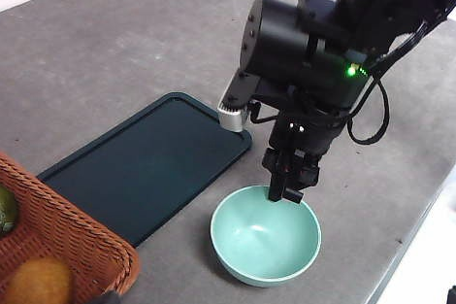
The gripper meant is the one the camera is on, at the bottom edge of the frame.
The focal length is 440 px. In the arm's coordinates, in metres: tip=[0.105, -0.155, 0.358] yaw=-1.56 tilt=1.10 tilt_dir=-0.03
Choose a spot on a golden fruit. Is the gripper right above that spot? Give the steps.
Golden fruit: pixel (39, 290)
Going straight down, the gripper lands: below the image
Offset right in the image ≈ -0.208 m
Offset up in the image ≈ 0.150 m
Image right, in the arm's axes = (cos(yaw), sin(yaw)) = (cos(-1.56), sin(-1.56)) = (0.011, -1.000)
Image up, in the arm's axes = (-sin(yaw), cos(yaw)) = (1.000, 0.011)
Move = offset right × image right + offset up × image up = -0.208 × (0.011, -1.000) + 0.150 × (1.000, 0.011) = (0.148, 0.210) m
Target = tip + move = (0.105, -0.155) + (0.148, 0.210) = (0.253, 0.055) m
Distance to move = √(0.148² + 0.210²) = 0.257 m
Lined up (within 0.02 m)? 0.257 ≥ 0.02, so no
